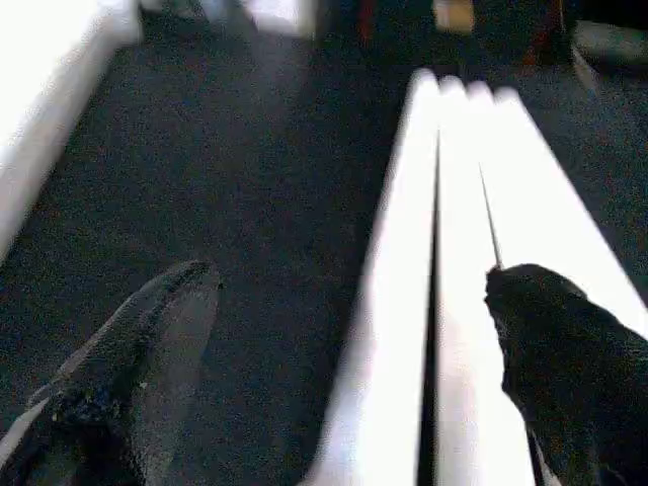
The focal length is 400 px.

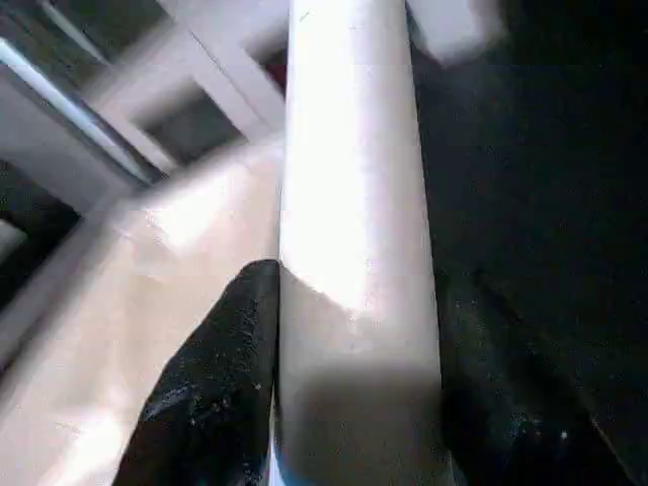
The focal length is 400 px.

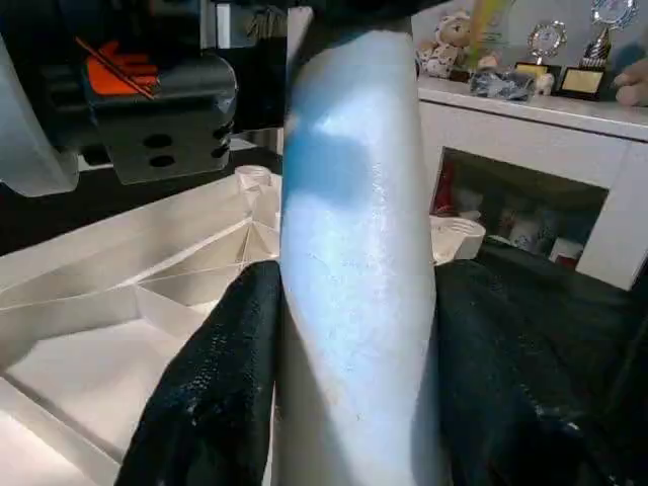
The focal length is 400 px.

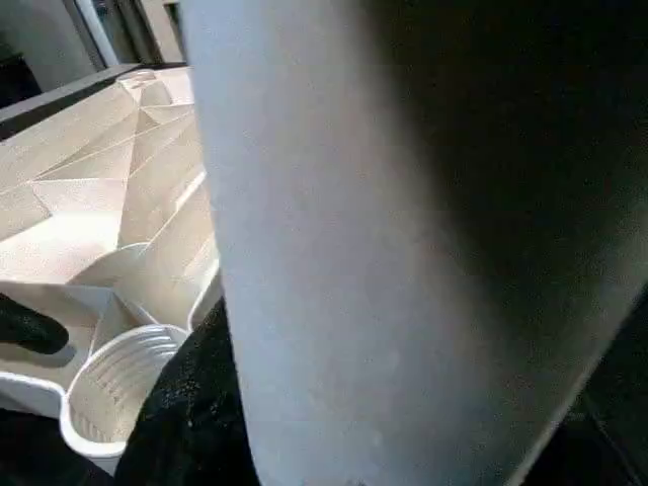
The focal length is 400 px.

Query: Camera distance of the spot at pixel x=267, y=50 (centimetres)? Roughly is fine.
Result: 4cm
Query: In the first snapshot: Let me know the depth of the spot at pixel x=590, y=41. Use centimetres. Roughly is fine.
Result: 74cm
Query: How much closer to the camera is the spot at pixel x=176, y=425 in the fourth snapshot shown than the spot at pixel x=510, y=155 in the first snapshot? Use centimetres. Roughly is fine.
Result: 29cm
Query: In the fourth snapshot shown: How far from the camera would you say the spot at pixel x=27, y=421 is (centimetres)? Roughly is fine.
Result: 22cm
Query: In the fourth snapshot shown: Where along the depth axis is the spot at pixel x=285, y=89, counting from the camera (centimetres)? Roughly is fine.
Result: 4cm
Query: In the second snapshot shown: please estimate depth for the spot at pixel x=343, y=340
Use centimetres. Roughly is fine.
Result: 8cm
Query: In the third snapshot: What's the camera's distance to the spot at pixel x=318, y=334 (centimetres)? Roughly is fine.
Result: 9cm
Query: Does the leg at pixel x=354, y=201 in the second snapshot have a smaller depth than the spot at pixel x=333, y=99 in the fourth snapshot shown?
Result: no
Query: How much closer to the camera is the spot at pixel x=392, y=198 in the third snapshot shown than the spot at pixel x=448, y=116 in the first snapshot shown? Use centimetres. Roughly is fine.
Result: 30cm
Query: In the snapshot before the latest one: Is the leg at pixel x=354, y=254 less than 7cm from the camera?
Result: no
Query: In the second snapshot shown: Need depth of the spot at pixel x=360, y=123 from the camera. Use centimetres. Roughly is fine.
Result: 10cm
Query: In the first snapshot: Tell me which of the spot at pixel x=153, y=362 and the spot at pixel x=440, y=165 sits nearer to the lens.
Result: the spot at pixel x=153, y=362
